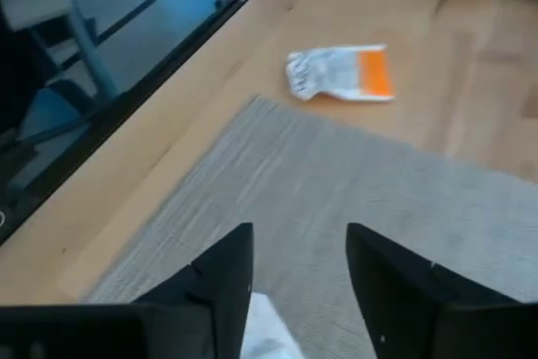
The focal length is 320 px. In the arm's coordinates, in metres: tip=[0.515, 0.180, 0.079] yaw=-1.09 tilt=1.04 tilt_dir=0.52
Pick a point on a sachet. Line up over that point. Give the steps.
Sachet: at (271, 334)
Where the gripper would land: (306, 305)
Offset right in the image ≈ -0.018 m
Offset up in the image ≈ -0.014 m
Image right, in the arm's axes = (cos(yaw), sin(yaw)) = (cos(-1.09), sin(-1.09)) = (0.462, -0.887)
Image up, in the arm's axes = (-sin(yaw), cos(yaw)) = (0.887, 0.462)
Move = offset right × image right + offset up × image up = -0.018 × (0.462, -0.887) + (-0.014) × (0.887, 0.462) = (-0.021, 0.009) m
Goal = tip + move = (0.515, 0.180) + (-0.021, 0.009) = (0.494, 0.189) m
Distance to move = √((-0.021)² + 0.009²) = 0.023 m
Lined up before the move (within 0.02 m)? 0.023 ≥ 0.02, so no
